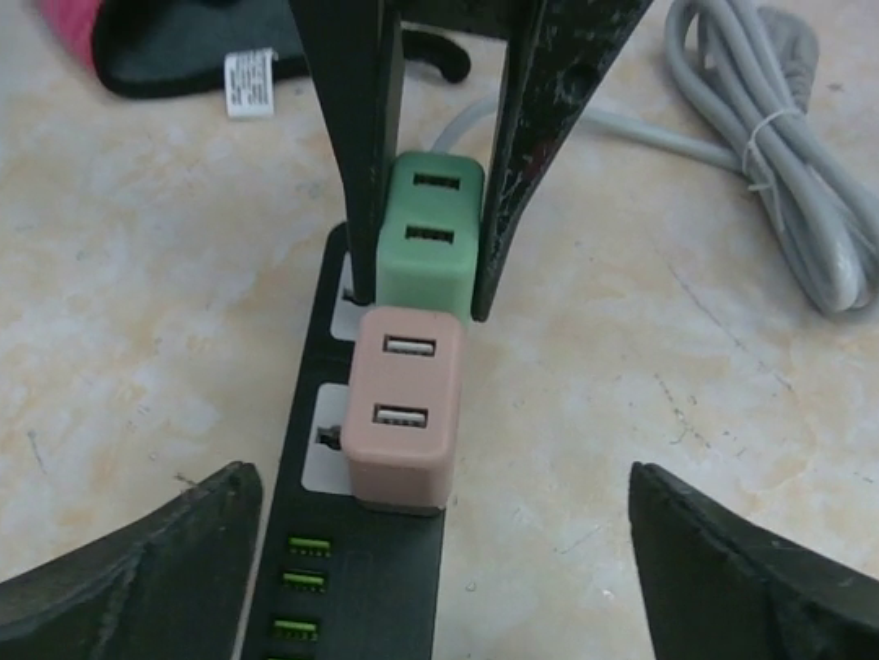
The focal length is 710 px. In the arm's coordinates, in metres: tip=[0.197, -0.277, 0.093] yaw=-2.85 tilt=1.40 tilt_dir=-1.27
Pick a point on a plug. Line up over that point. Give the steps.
Plug: pixel (399, 424)
Where the gripper would land: (454, 584)
Offset right in the picture ~ -0.009 m
Offset up in the picture ~ 0.014 m
Picture right, in the arm's axes = (cos(yaw), sin(yaw)) = (cos(-2.85), sin(-2.85)) = (-0.958, -0.287)
Picture up, in the arm's axes = (-sin(yaw), cos(yaw)) = (0.287, -0.958)
Move = offset right * picture right + offset up * picture up = -0.009 * (-0.958, -0.287) + 0.014 * (0.287, -0.958) = (0.013, -0.011) m
Goal = tip + move = (0.197, -0.277) + (0.013, -0.011) = (0.210, -0.288) m
Length of the move = sqrt(0.013**2 + (-0.011)**2) = 0.017 m
Lined up already (within 0.02 m)? 0.017 < 0.02, so yes
